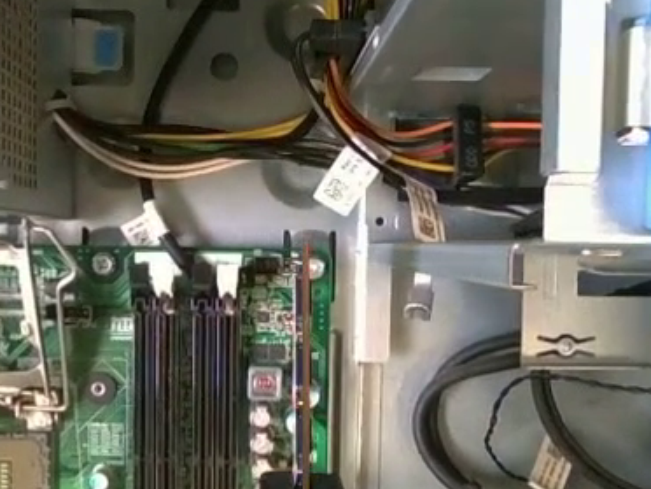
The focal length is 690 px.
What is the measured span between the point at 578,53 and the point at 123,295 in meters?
0.178

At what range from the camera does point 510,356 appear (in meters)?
0.246

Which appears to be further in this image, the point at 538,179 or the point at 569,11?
the point at 538,179

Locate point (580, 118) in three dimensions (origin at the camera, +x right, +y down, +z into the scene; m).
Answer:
(0.032, -0.016, 0.093)

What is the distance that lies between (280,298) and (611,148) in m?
0.153

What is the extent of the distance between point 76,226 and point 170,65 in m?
0.066

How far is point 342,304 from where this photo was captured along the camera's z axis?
250mm

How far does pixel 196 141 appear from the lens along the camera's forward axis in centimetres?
23.6

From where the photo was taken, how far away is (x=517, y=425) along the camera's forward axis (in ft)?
0.863

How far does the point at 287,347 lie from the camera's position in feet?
0.785

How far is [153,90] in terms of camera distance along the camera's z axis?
24.2 cm

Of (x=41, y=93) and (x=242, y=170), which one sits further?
(x=242, y=170)

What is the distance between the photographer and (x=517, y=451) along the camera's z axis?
26.2 cm

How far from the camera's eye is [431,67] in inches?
7.06

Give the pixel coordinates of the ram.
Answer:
[301, 360]

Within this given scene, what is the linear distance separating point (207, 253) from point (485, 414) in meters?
0.120

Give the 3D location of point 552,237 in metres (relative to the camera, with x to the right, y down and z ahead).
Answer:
(0.031, -0.001, 0.100)
